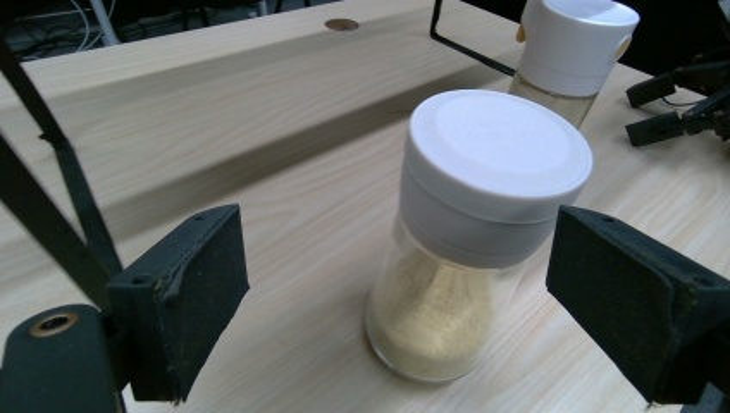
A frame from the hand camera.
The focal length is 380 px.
Where in the image can you see a jar?
=> (469,250)
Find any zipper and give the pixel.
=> This photo doesn't show any zipper.
